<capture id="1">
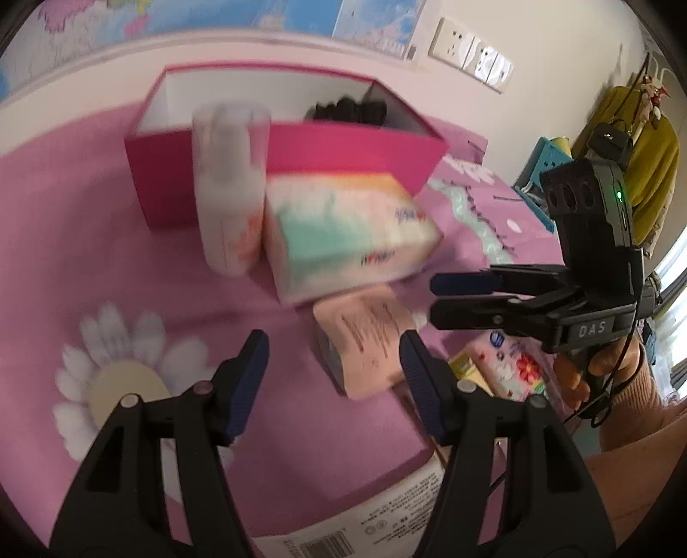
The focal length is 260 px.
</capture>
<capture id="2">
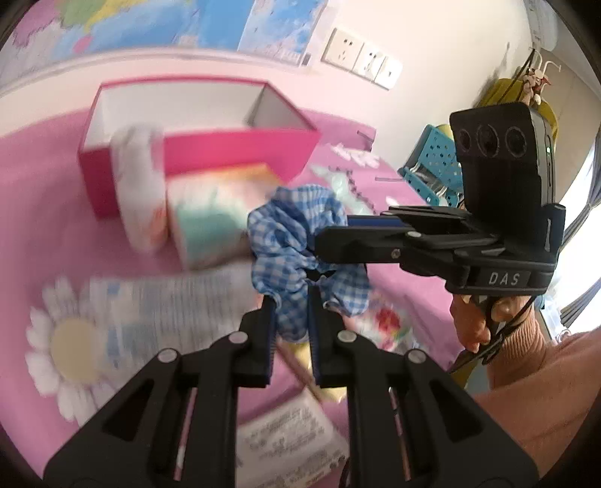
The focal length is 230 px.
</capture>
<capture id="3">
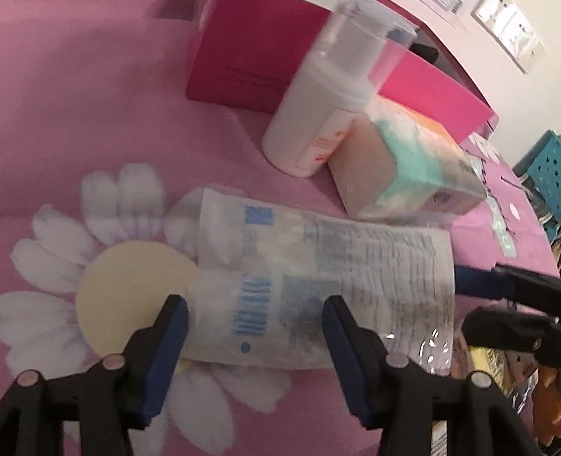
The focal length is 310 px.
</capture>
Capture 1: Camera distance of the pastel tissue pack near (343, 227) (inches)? 6.4 in.
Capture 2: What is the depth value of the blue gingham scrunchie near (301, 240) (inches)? 4.5 in.
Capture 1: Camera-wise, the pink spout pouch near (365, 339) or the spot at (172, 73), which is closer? The pink spout pouch near (365, 339).
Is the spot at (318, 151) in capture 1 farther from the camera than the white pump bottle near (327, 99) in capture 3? Yes.
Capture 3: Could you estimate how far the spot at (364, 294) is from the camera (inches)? 5.5 in.
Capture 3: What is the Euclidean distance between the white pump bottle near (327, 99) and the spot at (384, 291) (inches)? 4.0 in.
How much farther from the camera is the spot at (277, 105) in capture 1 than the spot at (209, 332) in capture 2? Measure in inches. 5.9 in.
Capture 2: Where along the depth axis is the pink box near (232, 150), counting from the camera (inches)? 8.8 in.
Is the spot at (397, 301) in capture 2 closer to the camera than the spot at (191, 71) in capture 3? No.
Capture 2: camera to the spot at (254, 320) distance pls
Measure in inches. 3.6 in.
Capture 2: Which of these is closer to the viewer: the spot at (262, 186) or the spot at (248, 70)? The spot at (262, 186).
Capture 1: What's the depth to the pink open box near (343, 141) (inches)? 7.5 in.
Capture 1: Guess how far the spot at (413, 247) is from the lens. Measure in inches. 7.3 in.
